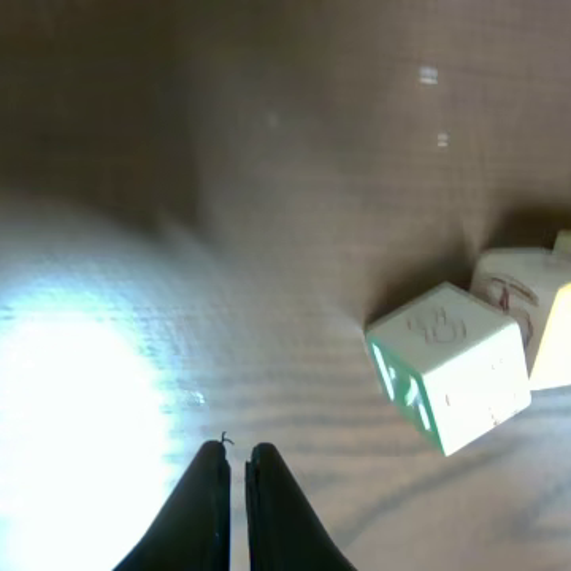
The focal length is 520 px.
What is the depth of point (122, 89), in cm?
11.1
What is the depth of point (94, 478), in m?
0.14
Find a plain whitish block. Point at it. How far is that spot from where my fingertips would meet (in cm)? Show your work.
Where the fingertips would meet: at (233, 468), depth ~ 9.5 cm
Plain whitish block: at (444, 343), depth ~ 13.6 cm
Forward = object depth - fingertip depth = 13.6 - 9.5 = 4.1 cm
Right of the fingertips ~ 5.6 cm
Down from the fingertips ~ -1.9 cm
Straight-line distance = sqrt(forward**2 + right**2 + down**2) = sqrt(4.1**2 + 5.6**2 + (-1.9)**2) = 7.2 cm
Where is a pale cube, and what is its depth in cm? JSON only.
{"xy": [560, 295], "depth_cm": 13.3}
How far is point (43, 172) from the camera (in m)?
0.11
